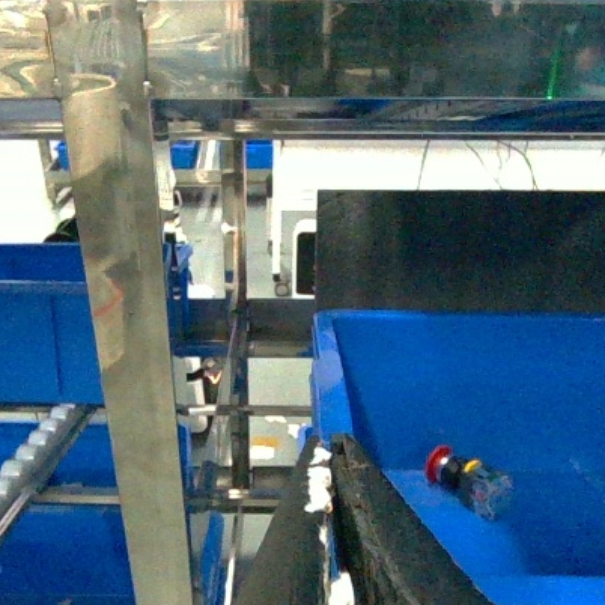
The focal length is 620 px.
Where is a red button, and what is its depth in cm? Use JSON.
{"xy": [467, 477], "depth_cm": 54.0}
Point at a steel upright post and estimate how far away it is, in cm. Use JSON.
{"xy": [130, 398], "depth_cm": 30.0}
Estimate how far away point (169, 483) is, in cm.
32.7
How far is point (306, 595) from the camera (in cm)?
6.7
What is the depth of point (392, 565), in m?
0.071
